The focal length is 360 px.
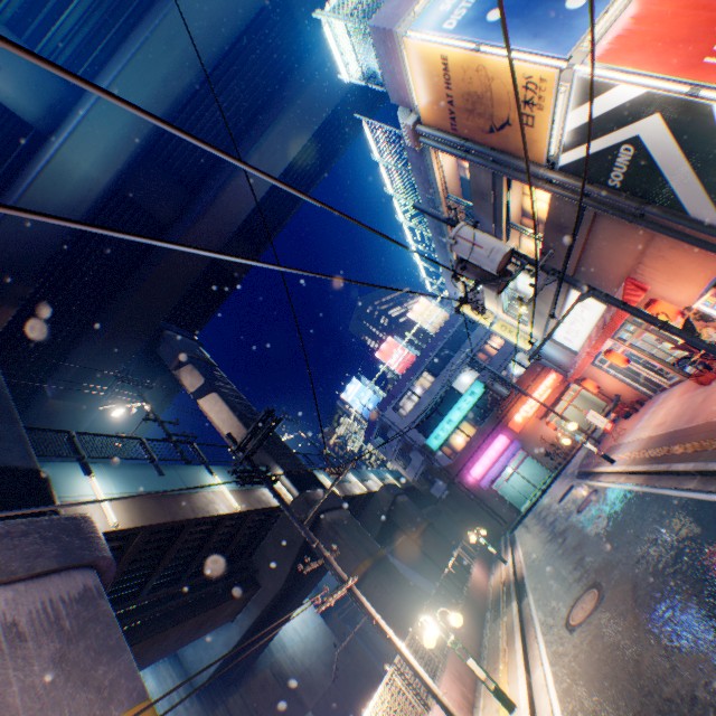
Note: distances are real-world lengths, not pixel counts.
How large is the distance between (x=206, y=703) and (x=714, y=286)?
24324 millimetres

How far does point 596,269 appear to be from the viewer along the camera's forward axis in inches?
498

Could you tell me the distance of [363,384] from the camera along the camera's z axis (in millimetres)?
39625

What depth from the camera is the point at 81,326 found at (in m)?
21.8

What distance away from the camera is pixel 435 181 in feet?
47.3

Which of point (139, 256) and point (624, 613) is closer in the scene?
point (624, 613)

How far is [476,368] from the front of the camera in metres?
35.1

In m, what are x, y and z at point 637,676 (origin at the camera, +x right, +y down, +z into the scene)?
(4.36, 4.97, 5.59)

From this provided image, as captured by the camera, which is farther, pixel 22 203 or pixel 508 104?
pixel 22 203

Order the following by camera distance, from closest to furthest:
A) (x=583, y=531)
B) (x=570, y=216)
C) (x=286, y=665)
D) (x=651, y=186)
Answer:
(x=651, y=186) < (x=570, y=216) < (x=583, y=531) < (x=286, y=665)

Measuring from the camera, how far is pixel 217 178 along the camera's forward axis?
2188cm

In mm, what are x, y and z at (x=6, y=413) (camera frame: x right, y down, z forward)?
(-9252, 1456, 9414)

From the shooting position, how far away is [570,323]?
17297 mm

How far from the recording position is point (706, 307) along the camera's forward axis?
30.4 ft

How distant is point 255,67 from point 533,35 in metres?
18.5

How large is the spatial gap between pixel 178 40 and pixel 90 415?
2229 cm

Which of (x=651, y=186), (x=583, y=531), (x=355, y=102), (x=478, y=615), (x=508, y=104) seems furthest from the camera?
(x=355, y=102)

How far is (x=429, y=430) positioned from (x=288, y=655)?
20615 millimetres

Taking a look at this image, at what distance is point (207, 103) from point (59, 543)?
22.0 metres

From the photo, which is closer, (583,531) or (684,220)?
(684,220)

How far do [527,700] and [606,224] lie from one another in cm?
1220

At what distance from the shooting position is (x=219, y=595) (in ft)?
47.9

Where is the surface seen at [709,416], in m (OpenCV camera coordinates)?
(9.48, 1.58, 9.65)
